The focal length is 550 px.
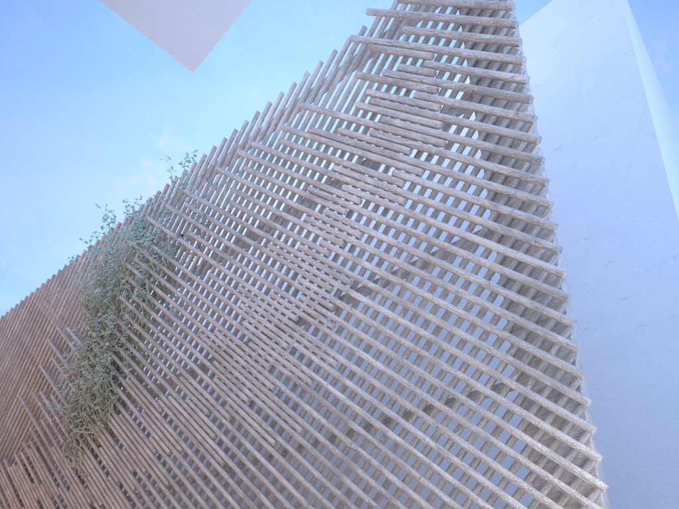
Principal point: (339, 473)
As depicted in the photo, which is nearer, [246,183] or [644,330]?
[644,330]

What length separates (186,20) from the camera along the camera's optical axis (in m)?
2.98

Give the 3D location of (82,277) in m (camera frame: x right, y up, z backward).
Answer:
(-2.35, 1.79, -4.98)

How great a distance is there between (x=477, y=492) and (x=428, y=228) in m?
1.37

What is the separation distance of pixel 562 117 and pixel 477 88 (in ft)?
3.88

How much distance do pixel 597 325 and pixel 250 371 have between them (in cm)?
201

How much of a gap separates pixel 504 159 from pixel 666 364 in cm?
132

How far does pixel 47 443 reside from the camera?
4.66 m

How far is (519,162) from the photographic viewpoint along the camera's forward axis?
252 cm

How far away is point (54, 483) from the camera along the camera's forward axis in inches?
176

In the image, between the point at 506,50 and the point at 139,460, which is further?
the point at 139,460

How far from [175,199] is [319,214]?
1.70m

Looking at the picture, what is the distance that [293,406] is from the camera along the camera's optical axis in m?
3.07

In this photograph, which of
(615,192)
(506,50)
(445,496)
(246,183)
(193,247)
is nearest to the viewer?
(445,496)

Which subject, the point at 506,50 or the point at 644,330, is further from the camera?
the point at 644,330

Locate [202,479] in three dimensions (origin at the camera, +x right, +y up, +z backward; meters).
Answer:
(-0.87, -0.04, -3.47)

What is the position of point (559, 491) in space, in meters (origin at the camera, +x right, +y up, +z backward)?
(0.87, -0.07, -2.16)

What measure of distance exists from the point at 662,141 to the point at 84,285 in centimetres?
452

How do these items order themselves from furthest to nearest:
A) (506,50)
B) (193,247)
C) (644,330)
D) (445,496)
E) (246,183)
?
(193,247) > (246,183) > (644,330) > (506,50) > (445,496)

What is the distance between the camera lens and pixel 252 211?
138 inches

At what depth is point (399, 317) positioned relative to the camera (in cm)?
266

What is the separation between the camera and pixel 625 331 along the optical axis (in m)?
2.98

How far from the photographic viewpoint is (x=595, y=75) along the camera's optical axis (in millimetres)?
3326
